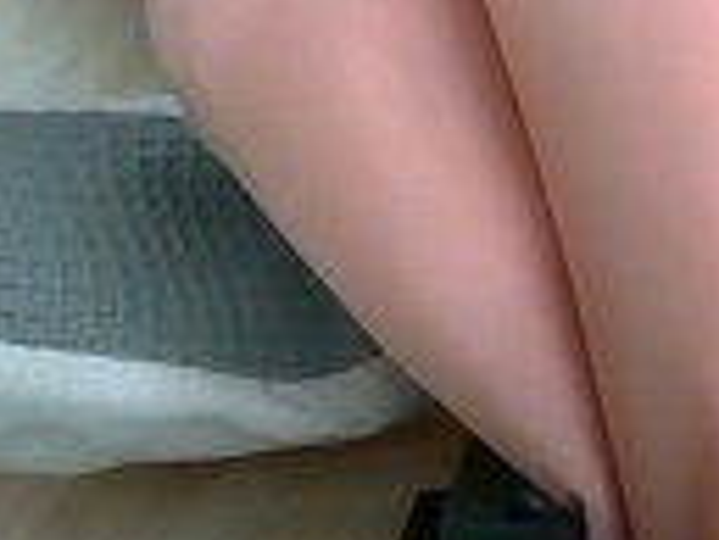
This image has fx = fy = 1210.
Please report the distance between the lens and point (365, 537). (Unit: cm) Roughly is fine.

10 centimeters

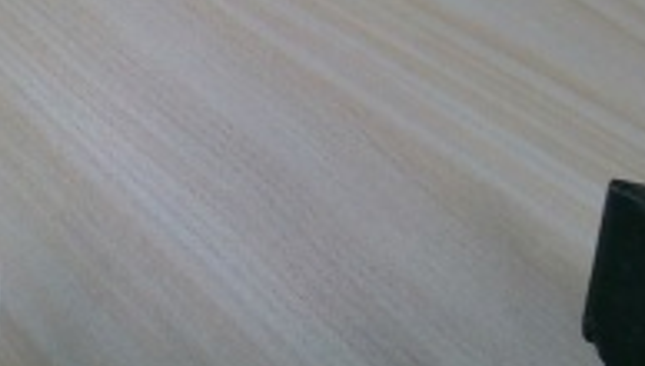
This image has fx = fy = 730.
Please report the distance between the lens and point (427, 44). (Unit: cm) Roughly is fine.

17 centimeters

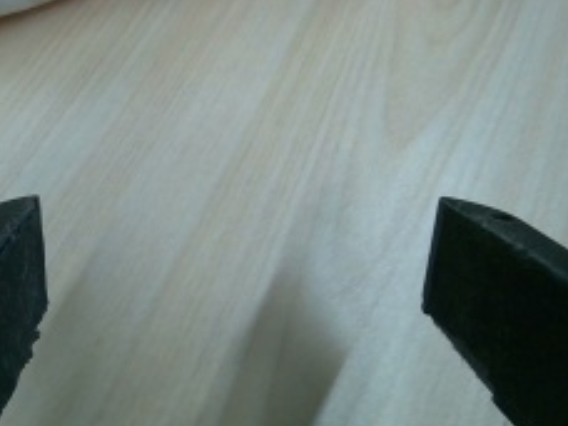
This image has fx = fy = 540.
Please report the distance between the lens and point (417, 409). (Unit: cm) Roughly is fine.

13 centimeters

